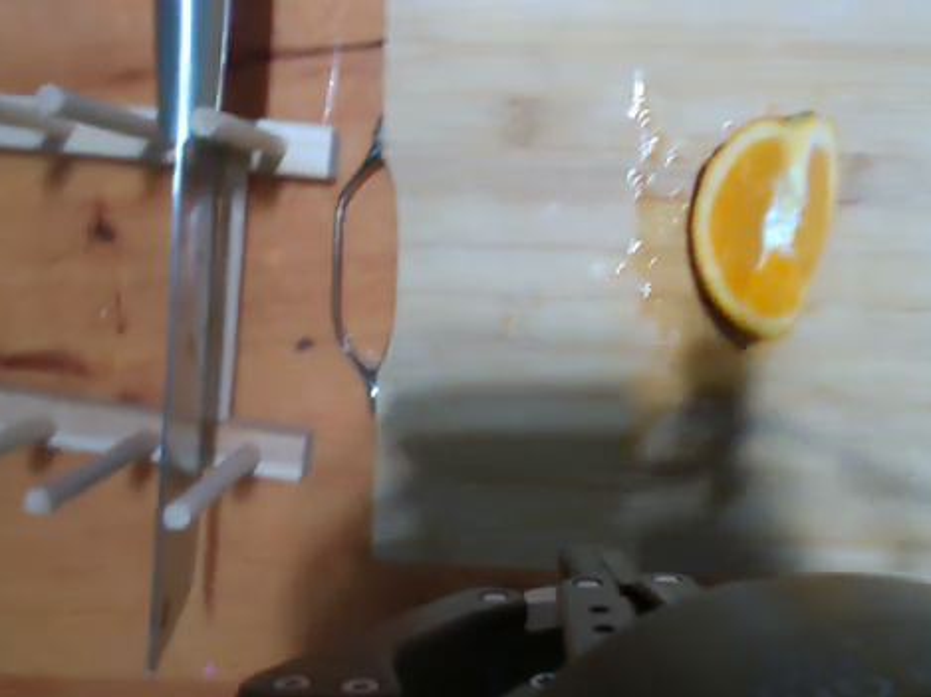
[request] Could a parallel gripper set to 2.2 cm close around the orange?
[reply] No.
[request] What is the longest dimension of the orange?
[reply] About 7.4 cm.
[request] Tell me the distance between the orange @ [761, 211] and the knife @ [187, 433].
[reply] About 22.0 cm.
